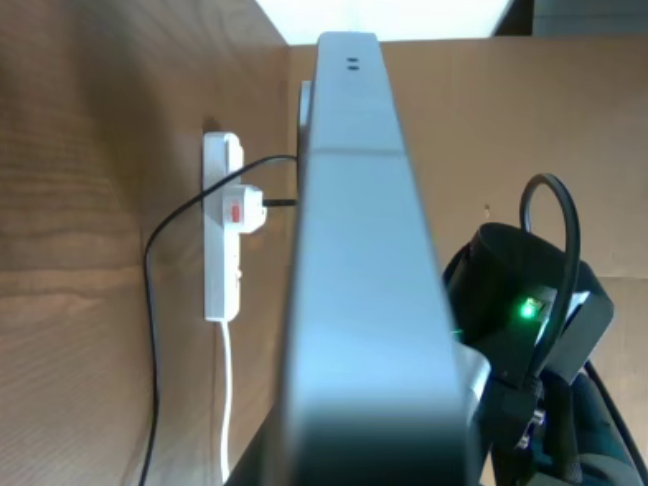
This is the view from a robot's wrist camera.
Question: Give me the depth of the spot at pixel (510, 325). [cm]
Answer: 24.3 centimetres

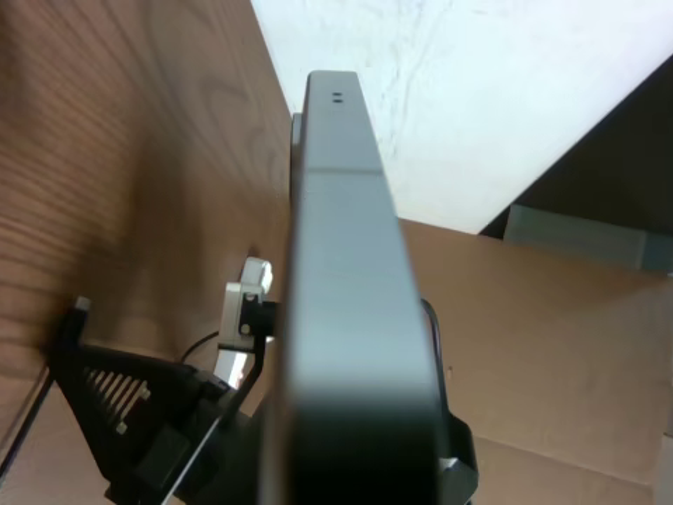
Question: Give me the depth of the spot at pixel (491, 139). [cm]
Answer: 56.4 centimetres

